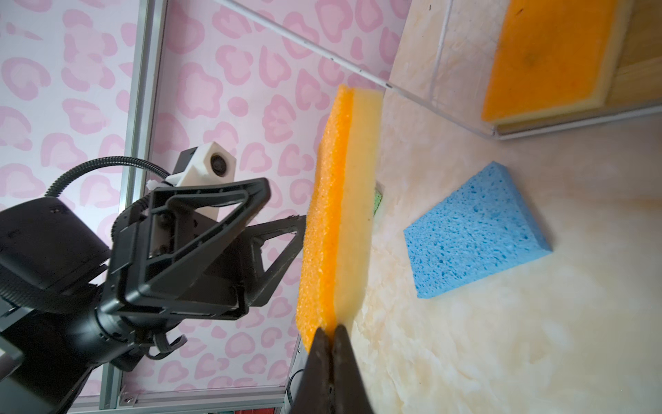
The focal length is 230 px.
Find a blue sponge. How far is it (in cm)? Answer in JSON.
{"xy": [479, 235], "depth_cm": 19.3}
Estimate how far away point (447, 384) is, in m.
0.211
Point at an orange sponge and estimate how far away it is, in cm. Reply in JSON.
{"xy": [562, 38], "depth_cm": 14.9}
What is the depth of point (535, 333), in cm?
16.0
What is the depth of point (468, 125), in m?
0.240
